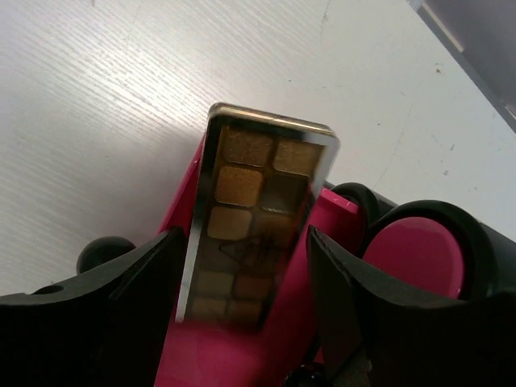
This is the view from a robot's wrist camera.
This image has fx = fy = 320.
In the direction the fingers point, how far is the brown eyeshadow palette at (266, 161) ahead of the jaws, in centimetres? Approximately 1.2cm
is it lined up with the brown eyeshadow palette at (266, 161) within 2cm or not Nope
